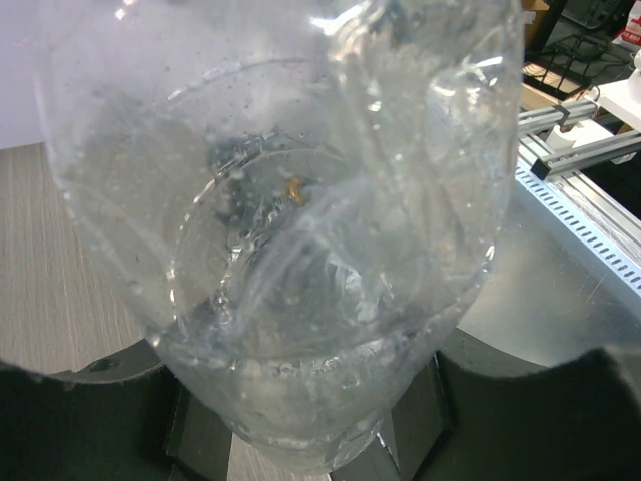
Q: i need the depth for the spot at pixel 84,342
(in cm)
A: 41.9 centimeters.
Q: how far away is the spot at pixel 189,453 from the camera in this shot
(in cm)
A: 8.3 centimeters.
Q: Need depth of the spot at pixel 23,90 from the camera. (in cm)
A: 58.5 centimeters.
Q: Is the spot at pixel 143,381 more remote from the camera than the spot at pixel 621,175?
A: No.
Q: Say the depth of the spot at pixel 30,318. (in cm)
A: 43.1 centimeters.
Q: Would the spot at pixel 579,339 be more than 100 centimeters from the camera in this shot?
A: No.
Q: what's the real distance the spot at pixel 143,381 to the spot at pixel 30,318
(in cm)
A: 47.6 centimeters.
